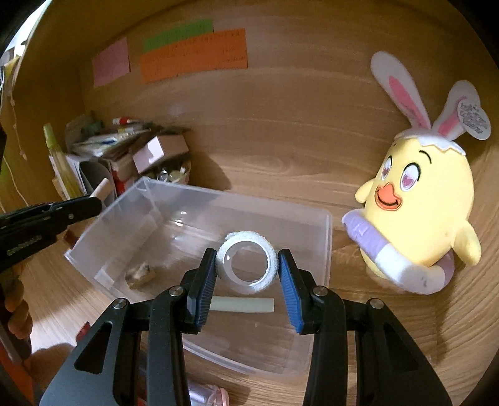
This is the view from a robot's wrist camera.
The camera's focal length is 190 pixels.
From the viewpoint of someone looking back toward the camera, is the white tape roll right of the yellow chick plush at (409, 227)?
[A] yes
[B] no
A
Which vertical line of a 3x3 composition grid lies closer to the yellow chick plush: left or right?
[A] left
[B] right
B
